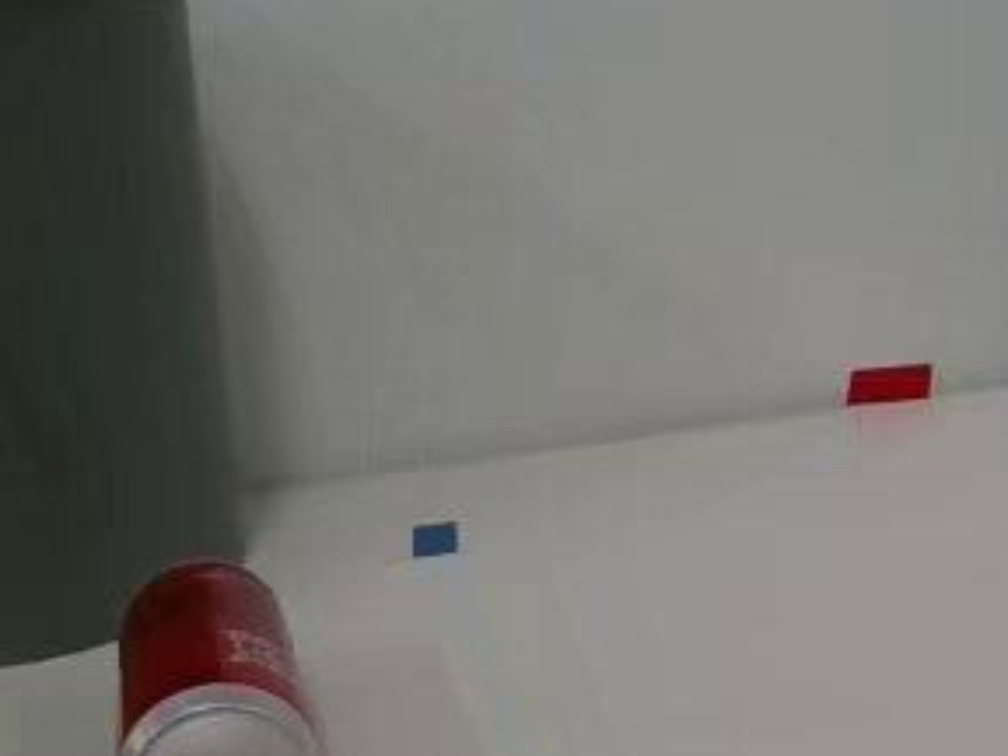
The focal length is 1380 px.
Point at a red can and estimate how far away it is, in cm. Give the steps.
Location: (215, 719)
Endpoints: (121, 739), (302, 685)
Size in the image = √((302 - 121)² + (739 - 685)²) = 189 px
True size ≈ 5.0 cm
Distance = focal length · true size / size in the image = 1380 · 5.0 / 189 = 36.5 cm
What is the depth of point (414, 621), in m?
0.509
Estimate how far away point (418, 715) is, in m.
0.440
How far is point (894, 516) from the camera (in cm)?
56.5
